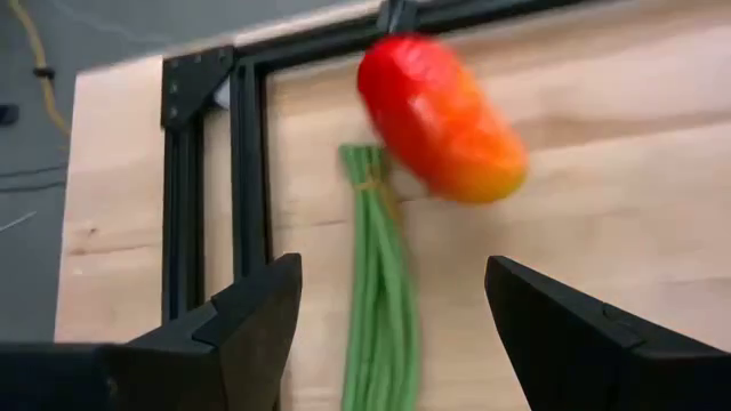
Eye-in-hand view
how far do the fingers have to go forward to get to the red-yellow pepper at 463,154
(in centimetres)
Approx. 12.1 cm.
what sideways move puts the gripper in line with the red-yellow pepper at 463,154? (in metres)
0.046 m to the right.
